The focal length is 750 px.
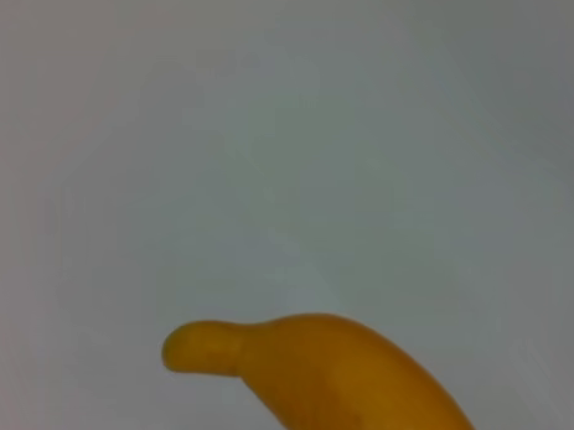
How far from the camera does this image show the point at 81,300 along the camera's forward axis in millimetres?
347

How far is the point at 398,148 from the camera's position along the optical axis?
0.389 meters

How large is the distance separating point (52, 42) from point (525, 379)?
31.6 centimetres

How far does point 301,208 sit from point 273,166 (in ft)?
0.099

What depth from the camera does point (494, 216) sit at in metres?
0.364

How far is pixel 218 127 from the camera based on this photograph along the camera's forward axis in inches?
15.85

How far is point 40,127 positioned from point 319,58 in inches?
6.17

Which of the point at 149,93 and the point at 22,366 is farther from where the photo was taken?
the point at 149,93

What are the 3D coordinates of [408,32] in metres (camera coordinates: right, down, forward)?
(0.068, -0.102, 0.435)

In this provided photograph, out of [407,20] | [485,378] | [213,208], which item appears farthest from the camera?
[407,20]

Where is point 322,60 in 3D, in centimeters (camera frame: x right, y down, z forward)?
(2.0, -8.6, 42.6)

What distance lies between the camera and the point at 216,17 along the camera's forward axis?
0.449m

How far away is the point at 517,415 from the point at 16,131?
28.7cm

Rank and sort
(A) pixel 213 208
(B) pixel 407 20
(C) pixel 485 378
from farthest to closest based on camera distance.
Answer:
(B) pixel 407 20 → (A) pixel 213 208 → (C) pixel 485 378

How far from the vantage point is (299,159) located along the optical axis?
38.8 centimetres

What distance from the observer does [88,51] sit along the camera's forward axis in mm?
438

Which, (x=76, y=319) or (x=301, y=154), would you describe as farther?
(x=301, y=154)

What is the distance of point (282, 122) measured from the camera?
0.402 m

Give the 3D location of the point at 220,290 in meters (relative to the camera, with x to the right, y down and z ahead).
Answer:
(-0.031, 0.035, 0.347)

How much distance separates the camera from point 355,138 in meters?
0.394

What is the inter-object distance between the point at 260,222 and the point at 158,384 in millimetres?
94

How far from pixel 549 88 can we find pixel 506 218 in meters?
0.088

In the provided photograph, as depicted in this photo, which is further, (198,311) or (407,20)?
(407,20)
